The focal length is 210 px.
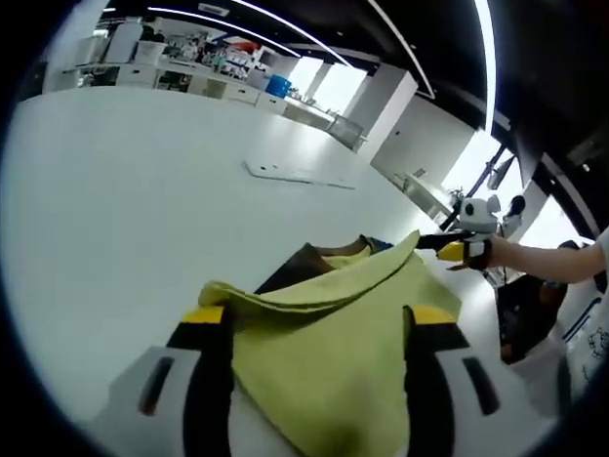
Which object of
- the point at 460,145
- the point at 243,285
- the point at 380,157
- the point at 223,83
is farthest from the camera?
the point at 380,157

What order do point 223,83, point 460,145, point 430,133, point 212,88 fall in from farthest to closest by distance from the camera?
point 430,133 → point 460,145 → point 212,88 → point 223,83

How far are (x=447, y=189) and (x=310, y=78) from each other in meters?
5.450

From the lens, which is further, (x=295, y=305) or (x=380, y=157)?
(x=380, y=157)

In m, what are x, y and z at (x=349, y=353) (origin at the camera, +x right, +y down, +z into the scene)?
(0.036, 0.105, 0.145)

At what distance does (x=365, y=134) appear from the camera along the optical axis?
3.916 m

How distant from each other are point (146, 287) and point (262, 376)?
0.102 meters

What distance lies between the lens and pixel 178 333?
0.237 ft

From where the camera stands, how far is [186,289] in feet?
0.435

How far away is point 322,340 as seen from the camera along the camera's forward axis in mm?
147

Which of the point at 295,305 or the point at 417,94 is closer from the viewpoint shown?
the point at 295,305

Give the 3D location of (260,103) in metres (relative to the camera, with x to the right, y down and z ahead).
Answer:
(-0.516, -1.388, 1.949)

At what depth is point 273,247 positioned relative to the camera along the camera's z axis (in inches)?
8.43

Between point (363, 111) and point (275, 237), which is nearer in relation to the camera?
point (275, 237)

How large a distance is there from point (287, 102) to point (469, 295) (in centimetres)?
255.9

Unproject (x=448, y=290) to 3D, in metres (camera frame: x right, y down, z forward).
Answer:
(0.279, 0.125, 0.317)

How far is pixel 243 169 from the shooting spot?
31.2 centimetres

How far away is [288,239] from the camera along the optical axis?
234 mm

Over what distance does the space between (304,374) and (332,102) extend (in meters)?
6.423

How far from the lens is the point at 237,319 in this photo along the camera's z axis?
0.131 m

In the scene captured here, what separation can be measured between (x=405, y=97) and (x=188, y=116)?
15.995ft

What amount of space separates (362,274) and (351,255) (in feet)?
0.143

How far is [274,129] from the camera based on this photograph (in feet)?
1.997
